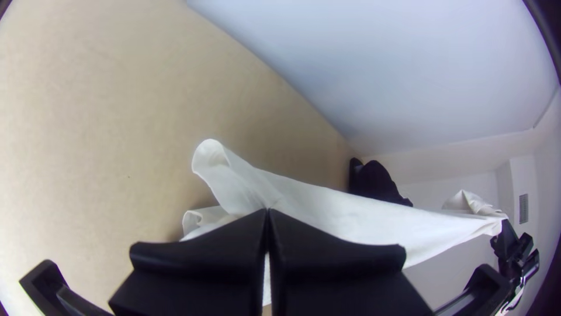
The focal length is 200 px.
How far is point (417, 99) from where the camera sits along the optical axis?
0.51m

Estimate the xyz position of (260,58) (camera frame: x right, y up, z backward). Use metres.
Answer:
(-0.014, 0.259, -0.461)

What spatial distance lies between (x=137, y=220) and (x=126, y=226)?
0.01 meters

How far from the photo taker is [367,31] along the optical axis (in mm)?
333

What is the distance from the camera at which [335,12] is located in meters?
0.31

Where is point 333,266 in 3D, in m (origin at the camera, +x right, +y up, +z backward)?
(0.016, -0.025, -0.041)

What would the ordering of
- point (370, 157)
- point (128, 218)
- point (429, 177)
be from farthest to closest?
1. point (429, 177)
2. point (370, 157)
3. point (128, 218)

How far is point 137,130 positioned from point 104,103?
0.05 metres

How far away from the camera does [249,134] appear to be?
0.971ft

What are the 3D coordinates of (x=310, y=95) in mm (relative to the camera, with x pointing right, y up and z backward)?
(136, 206, -588)

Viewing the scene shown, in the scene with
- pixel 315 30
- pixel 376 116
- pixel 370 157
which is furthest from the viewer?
pixel 370 157

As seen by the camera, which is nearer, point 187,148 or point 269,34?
point 187,148

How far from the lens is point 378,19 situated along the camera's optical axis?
29.4cm

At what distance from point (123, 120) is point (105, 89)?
40 millimetres

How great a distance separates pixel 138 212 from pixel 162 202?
0.03 metres

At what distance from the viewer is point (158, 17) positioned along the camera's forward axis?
0.614ft

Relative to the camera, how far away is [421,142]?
775 mm

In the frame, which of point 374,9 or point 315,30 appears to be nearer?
point 374,9

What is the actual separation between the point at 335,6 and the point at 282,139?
29.6 cm

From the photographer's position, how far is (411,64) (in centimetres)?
38.3

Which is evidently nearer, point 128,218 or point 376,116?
point 128,218

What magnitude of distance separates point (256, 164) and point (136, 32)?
24.9cm

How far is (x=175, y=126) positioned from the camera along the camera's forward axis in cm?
20.6
